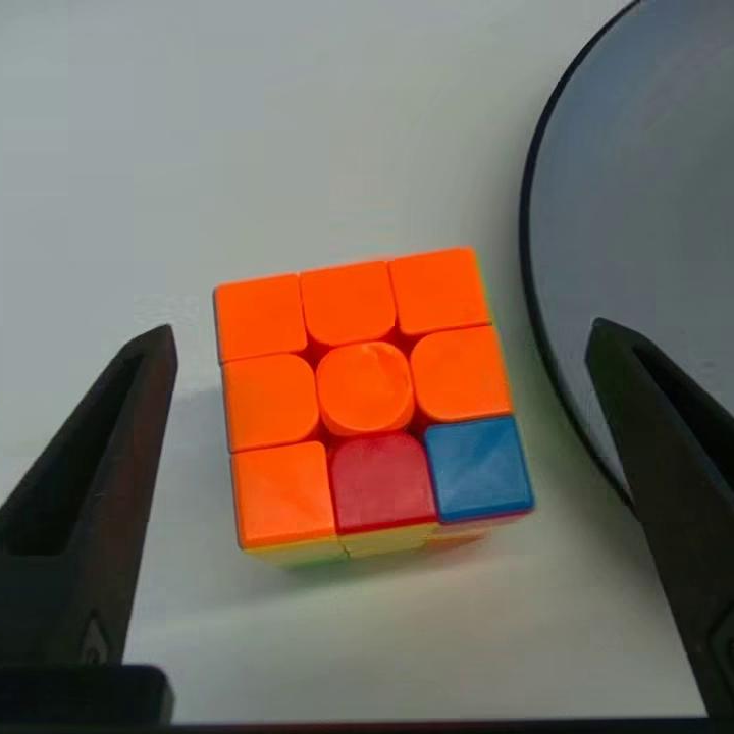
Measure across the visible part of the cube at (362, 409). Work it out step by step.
True size: about 5.8 cm
Opposite edges: (226, 430), (508, 387)
Size in the image = sqrt((508 - 226)^2 + (430 - 387)^2) = 285 px
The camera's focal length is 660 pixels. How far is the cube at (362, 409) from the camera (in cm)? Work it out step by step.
Depth = focal length * true size / size in the image = 660 * 5.8 / 285 = 13.4 cm
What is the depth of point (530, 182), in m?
0.187
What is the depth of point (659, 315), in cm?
18.5
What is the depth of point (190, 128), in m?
0.231
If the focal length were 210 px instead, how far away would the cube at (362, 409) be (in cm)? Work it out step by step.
Depth = focal length * true size / size in the image = 210 * 5.8 / 285 = 4.3 cm
